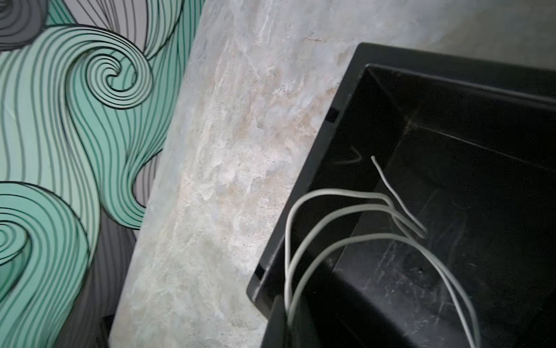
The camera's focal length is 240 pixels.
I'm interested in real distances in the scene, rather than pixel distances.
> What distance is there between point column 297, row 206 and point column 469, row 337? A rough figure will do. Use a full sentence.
From point column 297, row 206 to point column 469, row 337 it is 4 inches.
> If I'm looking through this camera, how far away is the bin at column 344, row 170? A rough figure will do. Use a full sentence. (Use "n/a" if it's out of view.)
In camera coordinates, the bin at column 344, row 170 has a depth of 5 inches.
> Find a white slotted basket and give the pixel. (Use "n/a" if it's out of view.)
n/a
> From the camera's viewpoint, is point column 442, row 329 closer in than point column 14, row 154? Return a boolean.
True
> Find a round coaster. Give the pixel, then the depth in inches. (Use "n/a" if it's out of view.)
n/a
